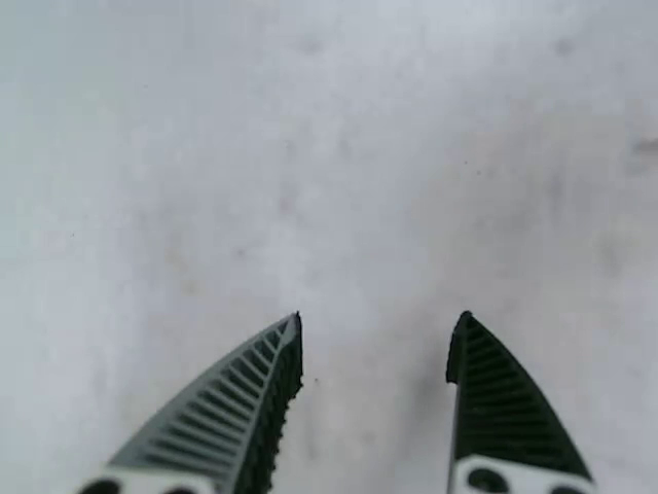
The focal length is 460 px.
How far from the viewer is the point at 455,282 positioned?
14.0 cm

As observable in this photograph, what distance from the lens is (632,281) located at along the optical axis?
0.406ft

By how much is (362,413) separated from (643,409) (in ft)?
0.24

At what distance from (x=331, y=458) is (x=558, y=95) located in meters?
0.13

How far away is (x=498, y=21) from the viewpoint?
14.9 centimetres

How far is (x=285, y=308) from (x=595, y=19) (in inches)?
5.15

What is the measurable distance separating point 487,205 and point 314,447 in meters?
0.09

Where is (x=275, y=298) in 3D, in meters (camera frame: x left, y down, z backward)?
(0.018, 0.017, -0.160)

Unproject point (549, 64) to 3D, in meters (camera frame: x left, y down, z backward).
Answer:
(-0.067, -0.056, -0.141)

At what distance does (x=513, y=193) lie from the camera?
0.14 metres

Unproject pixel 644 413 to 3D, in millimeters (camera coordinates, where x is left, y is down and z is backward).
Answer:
(-81, 42, -118)

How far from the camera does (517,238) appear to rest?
0.14 m

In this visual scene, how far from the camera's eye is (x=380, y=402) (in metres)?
0.14

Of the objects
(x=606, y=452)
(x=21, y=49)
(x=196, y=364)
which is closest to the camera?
(x=606, y=452)

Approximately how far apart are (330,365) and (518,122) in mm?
95

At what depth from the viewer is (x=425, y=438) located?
0.14 m

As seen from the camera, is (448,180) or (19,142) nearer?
(448,180)

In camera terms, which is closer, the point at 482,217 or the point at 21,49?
the point at 482,217

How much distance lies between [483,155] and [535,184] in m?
0.02

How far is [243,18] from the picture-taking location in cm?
18.6

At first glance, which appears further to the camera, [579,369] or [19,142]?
[19,142]

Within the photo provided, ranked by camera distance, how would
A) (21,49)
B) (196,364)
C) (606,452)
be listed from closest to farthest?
(606,452) < (196,364) < (21,49)

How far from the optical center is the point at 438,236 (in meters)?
0.14
